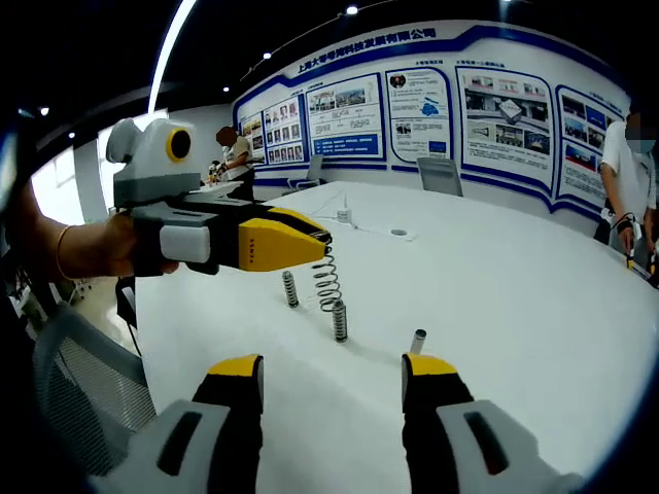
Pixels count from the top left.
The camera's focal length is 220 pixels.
point (328, 322)-to-point (457, 136) depth gap ... 1.273 metres
point (425, 375)-to-point (204, 149) depth gap ... 3.487 metres
point (276, 297)-to-point (375, 133) depth gap ... 1.774 metres
